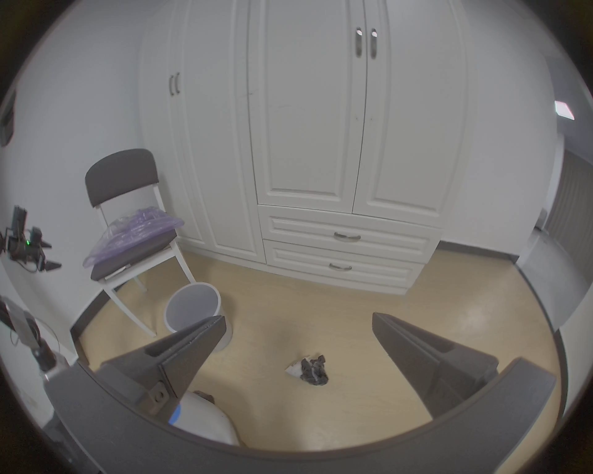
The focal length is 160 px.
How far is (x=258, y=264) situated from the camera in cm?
93.3

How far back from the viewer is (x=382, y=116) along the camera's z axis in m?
0.385

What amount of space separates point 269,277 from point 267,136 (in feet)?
2.390

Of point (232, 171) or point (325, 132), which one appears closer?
point (325, 132)

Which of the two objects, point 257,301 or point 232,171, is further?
point 257,301

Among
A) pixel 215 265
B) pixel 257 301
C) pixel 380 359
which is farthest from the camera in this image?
pixel 215 265

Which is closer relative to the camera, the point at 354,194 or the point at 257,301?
the point at 354,194

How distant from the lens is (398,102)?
1.130ft

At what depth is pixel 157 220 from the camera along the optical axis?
508 millimetres

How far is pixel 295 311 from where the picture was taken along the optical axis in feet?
2.420

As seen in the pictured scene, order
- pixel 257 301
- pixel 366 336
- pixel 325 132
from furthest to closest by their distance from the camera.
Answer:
pixel 257 301, pixel 366 336, pixel 325 132

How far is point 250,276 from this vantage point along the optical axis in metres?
0.931

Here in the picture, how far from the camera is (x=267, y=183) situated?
62.0 cm

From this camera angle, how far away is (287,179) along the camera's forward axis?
0.593 m

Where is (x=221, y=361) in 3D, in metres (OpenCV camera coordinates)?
(-0.308, 0.512, 0.518)

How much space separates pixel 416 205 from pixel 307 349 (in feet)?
2.340

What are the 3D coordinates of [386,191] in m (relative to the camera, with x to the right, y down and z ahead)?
(0.321, -0.163, 0.513)

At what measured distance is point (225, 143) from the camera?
56.4cm

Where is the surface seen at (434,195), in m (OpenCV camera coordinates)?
(0.499, -0.151, 0.460)

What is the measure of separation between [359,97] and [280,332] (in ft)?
3.050

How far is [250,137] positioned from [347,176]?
0.390 metres

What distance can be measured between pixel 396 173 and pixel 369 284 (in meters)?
0.558

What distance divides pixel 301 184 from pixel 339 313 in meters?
0.613
